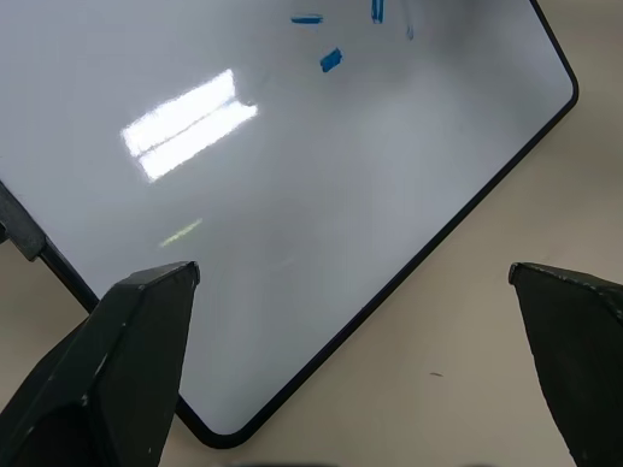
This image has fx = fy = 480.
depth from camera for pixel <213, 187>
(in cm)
13.8 cm
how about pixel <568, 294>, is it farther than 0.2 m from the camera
no
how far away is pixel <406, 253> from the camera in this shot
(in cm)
16.8 cm
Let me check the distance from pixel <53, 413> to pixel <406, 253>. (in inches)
5.1 in
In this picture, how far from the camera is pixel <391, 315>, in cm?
16.6 cm
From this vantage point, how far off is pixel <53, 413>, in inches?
2.2 in
